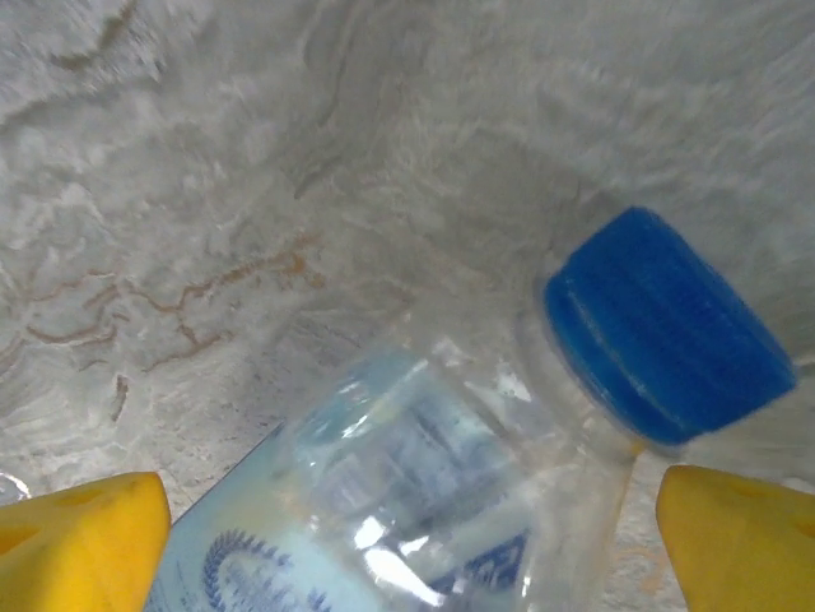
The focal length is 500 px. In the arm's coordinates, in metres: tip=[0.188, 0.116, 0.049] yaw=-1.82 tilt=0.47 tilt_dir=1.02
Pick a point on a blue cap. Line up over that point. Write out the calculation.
Blue cap: at (665, 329)
Going straight down, the gripper lands at: (468, 419)
Offset right in the picture ~ 0.039 m
Offset up in the picture ~ 0.030 m
Picture right, in the arm's axes = (cos(yaw), sin(yaw)) = (cos(-1.82), sin(-1.82)) = (-0.247, -0.969)
Picture up, in the arm's axes = (-sin(yaw), cos(yaw)) = (0.969, -0.247)
Move = offset right * picture right + offset up * picture up = 0.039 * (-0.247, -0.969) + 0.030 * (0.969, -0.247) = (0.019, -0.045) m
Target = tip + move = (0.188, 0.116) + (0.019, -0.045) = (0.207, 0.071) m
Distance to move = sqrt(0.019**2 + (-0.045)**2) = 0.049 m
Lined up before the move (within 0.02 m)? 0.049 >= 0.02, so no
